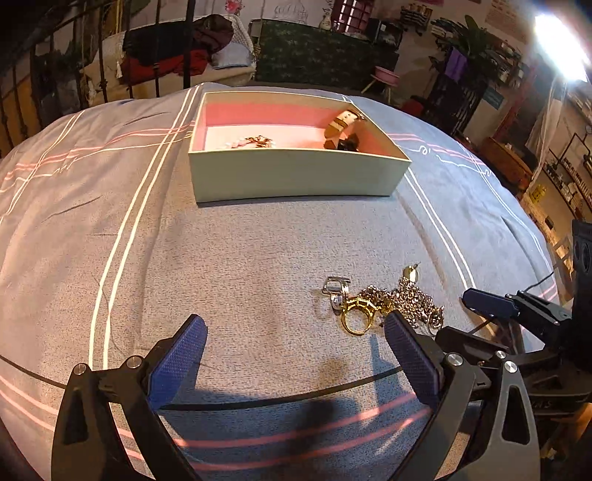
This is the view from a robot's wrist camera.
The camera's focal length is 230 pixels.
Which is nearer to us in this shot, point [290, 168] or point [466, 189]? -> point [290, 168]
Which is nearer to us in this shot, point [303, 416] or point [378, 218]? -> point [303, 416]
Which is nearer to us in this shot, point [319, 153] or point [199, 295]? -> point [199, 295]
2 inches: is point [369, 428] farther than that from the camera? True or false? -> true
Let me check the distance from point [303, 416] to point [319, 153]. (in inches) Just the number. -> 6.9
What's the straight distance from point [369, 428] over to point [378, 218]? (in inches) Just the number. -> 6.8
